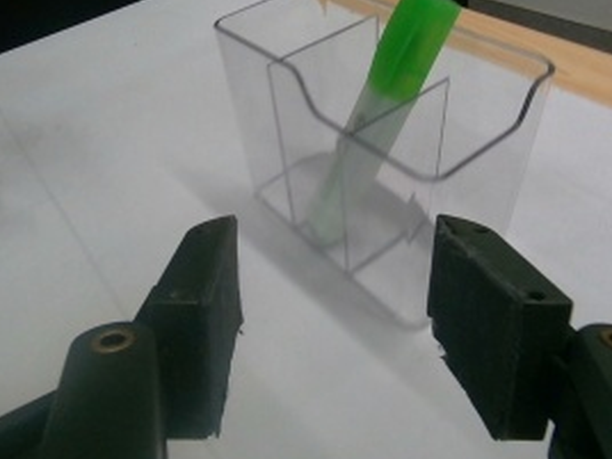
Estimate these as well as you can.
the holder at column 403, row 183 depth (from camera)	16cm
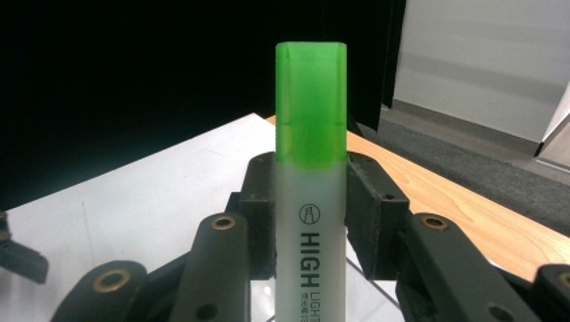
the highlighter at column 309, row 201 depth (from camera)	9cm
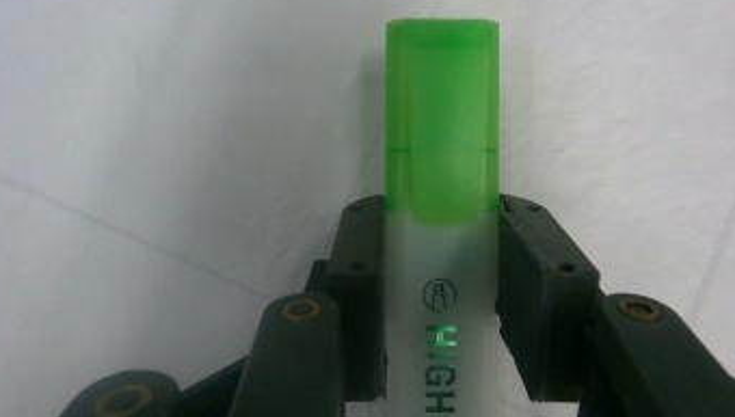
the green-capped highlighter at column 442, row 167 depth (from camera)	9cm
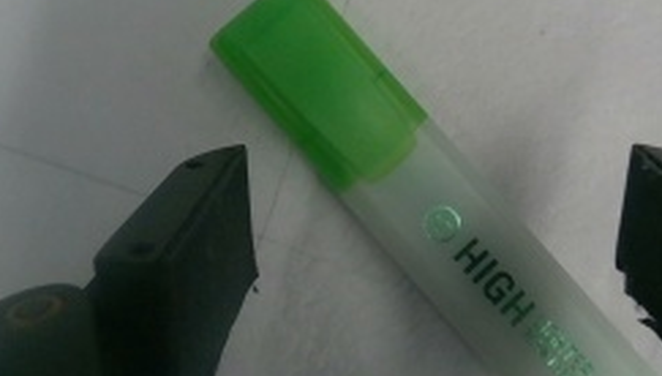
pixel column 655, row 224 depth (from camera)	9cm
